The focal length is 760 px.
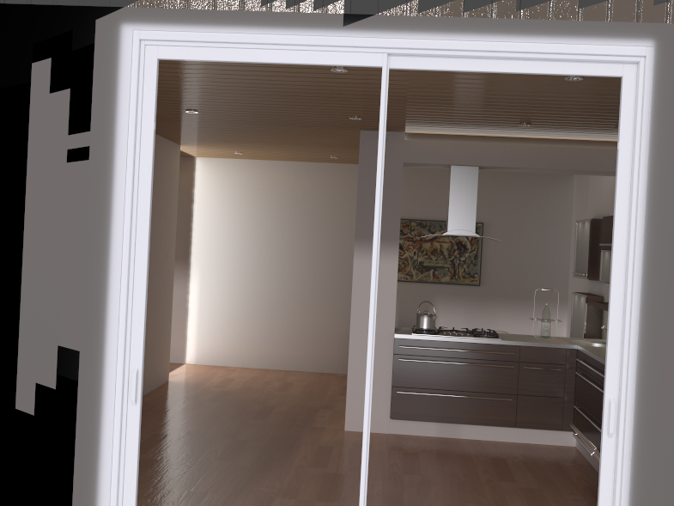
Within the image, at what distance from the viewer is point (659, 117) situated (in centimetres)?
326

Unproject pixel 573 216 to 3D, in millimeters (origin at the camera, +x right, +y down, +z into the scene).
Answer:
(2952, -450, 9462)

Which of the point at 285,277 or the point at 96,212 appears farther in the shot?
the point at 285,277

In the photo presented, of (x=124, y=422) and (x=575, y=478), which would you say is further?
(x=575, y=478)

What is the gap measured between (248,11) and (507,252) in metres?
6.80

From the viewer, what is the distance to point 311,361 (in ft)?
32.3

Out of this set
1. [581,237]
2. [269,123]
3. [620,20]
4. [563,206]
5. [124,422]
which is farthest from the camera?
[563,206]

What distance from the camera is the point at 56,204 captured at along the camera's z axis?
3486 mm

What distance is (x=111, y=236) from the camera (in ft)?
11.4

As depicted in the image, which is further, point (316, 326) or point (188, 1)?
point (316, 326)

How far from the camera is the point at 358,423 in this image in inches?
269

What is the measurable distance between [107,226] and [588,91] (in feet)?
9.86

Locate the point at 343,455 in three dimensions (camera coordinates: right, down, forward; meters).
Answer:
(0.05, 1.61, 6.05)

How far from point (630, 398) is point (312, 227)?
679 cm

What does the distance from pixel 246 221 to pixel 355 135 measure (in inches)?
123

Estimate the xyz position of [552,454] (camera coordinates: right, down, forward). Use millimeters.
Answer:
(1818, 1695, 6414)

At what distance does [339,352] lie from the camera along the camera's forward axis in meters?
9.81

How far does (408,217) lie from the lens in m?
9.71

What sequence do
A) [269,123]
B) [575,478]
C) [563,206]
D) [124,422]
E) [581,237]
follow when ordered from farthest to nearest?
[563,206]
[581,237]
[269,123]
[575,478]
[124,422]

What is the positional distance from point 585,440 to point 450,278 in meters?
5.43

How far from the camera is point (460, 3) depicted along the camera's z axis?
3.33 m

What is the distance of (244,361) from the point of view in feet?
32.5

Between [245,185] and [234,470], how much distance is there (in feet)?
16.5
